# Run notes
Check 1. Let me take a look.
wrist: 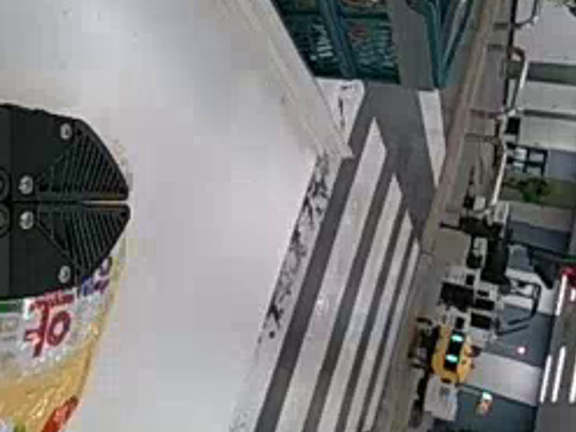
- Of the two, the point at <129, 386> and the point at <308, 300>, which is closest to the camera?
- the point at <129, 386>
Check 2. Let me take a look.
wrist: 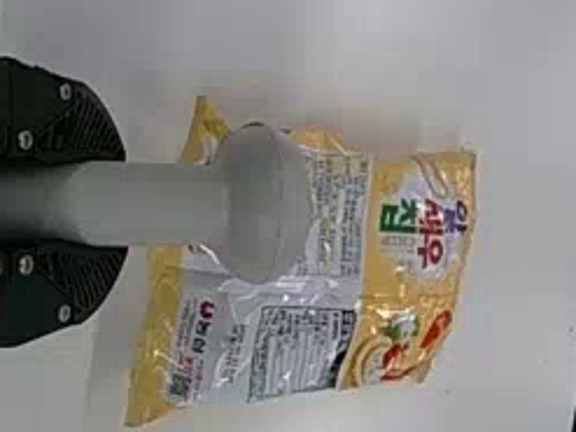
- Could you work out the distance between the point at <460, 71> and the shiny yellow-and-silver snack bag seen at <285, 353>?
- roughly 0.28 m
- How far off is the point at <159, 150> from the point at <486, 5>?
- roughly 0.31 m
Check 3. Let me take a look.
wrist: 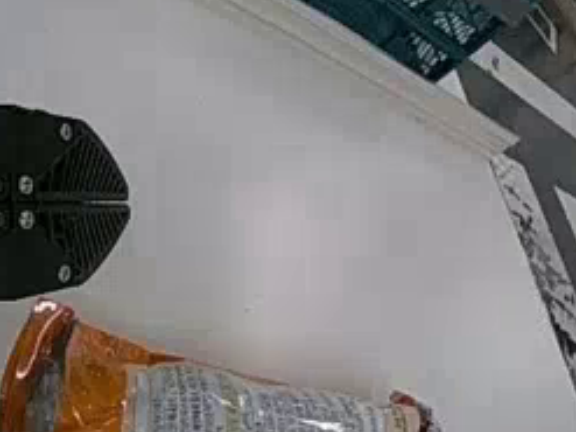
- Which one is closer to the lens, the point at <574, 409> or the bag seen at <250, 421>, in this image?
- the bag seen at <250, 421>
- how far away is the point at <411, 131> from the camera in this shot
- roughly 0.54 m
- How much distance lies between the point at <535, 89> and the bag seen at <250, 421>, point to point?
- roughly 4.45 m
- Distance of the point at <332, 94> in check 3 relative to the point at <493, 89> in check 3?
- roughly 3.23 m
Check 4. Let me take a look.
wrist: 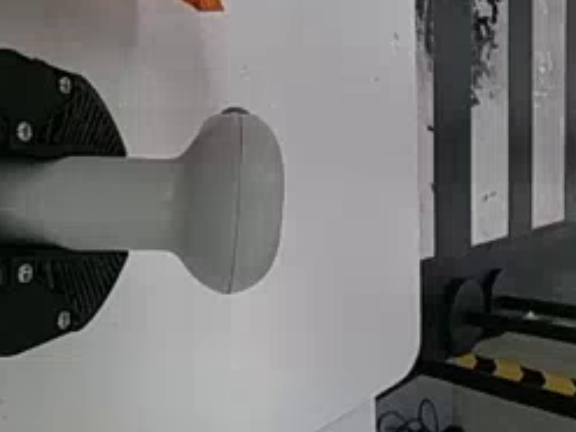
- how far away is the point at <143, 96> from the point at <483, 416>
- roughly 2.24 m
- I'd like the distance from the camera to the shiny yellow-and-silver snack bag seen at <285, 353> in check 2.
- roughly 0.30 m
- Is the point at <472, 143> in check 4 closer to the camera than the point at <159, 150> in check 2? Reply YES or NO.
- NO
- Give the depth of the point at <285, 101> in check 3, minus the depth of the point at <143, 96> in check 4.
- 0.14 m
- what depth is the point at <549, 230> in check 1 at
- roughly 11.77 m
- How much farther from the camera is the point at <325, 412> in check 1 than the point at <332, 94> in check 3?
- 3.45 m
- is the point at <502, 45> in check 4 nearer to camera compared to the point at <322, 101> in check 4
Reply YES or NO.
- NO
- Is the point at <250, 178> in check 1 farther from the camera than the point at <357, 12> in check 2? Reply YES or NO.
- YES
